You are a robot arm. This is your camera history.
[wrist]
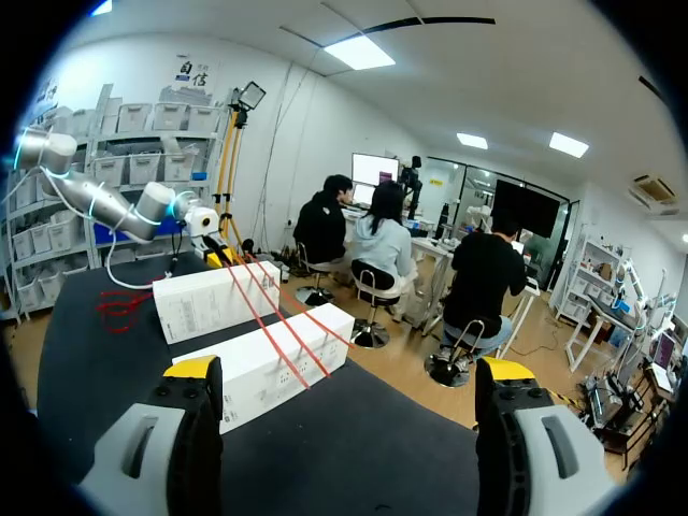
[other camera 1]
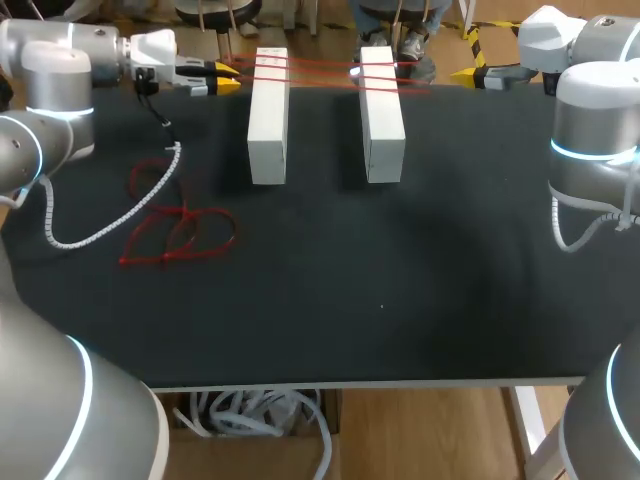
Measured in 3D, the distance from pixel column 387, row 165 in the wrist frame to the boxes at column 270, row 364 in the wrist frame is 2.41 m.
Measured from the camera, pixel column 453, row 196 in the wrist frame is 5.17 m away.
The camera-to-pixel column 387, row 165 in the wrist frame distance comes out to 2.28 m.
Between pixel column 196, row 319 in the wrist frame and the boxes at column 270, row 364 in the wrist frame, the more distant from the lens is pixel column 196, row 319 in the wrist frame.
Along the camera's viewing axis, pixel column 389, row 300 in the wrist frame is 1.48 m out.
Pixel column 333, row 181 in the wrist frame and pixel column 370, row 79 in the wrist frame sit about 2.00 m from each other.
